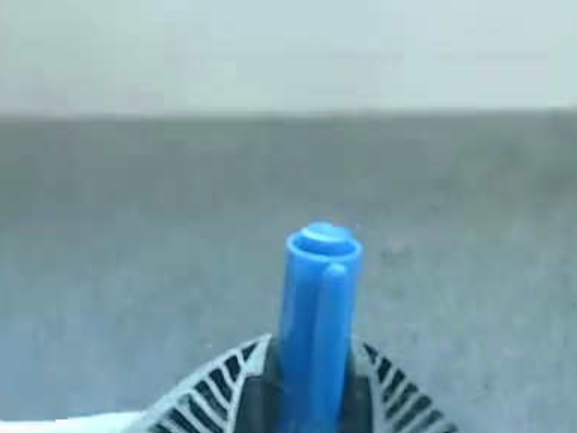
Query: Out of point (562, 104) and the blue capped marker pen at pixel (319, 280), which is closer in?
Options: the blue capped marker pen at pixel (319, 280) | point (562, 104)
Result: the blue capped marker pen at pixel (319, 280)
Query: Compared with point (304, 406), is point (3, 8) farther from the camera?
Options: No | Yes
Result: Yes
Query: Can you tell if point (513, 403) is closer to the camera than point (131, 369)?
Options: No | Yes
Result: Yes
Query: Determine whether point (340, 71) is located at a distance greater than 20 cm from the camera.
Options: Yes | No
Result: Yes
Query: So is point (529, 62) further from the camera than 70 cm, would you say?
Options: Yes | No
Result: No
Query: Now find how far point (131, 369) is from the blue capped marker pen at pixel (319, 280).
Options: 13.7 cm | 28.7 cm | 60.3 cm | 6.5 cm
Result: 28.7 cm
